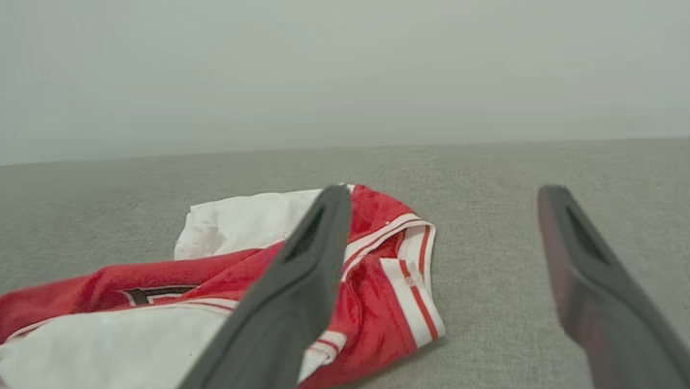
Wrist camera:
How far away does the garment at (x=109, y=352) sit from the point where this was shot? Approximately 21.6 centimetres
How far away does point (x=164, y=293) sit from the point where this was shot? Approximately 29.2 centimetres
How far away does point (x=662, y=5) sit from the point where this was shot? Approximately 48.4 centimetres
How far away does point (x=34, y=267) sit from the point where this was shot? Approximately 40.2 centimetres
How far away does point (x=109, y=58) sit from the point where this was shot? Approximately 72.0 centimetres
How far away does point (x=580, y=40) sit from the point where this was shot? Approximately 53.0 centimetres
